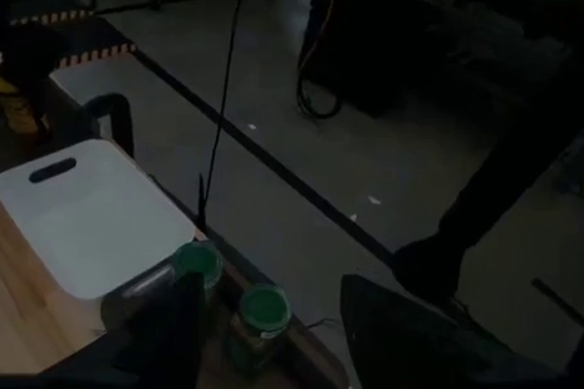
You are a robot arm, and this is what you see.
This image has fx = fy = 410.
[INFO] wrist-cam vertical offset from the gripper's centerline to the green-lidded jar @ column 259, row 323: Down by 0.140 m.
